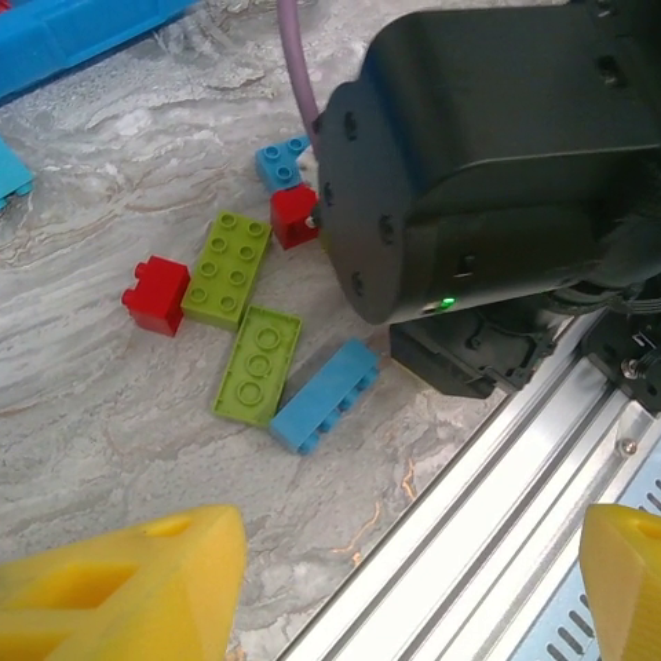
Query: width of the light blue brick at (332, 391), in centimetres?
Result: 2.5 cm
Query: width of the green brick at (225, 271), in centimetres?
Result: 3.1 cm
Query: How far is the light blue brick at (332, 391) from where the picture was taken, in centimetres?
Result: 28.0 cm
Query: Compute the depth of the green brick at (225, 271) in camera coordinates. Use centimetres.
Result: 30.0 cm
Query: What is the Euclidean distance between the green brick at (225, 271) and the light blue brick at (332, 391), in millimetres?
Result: 92 mm
